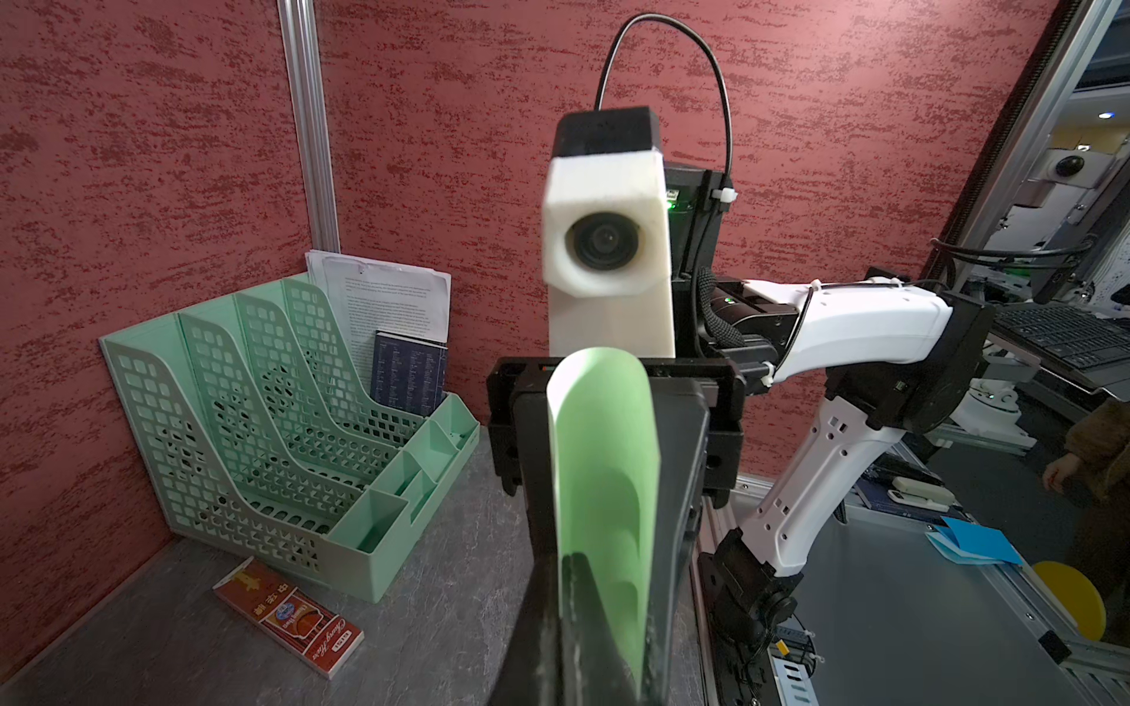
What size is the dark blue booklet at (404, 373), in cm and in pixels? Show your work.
Physical span ≈ 13.1 cm
Edges: (372, 368), (444, 381)
Apparent span = √((444 − 372)² + (381 − 368)²) = 73 px
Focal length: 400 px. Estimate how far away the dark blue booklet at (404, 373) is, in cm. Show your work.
Depth = focal length × physical span / apparent span = 400 × 13.1 / 73 = 71.8 cm
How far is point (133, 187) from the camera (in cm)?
44.2
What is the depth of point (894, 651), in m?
0.541
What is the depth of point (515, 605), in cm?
52.9
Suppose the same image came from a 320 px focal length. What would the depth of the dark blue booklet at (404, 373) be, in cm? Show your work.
Depth = focal length × physical span / apparent span = 320 × 13.1 / 73 = 57.4 cm
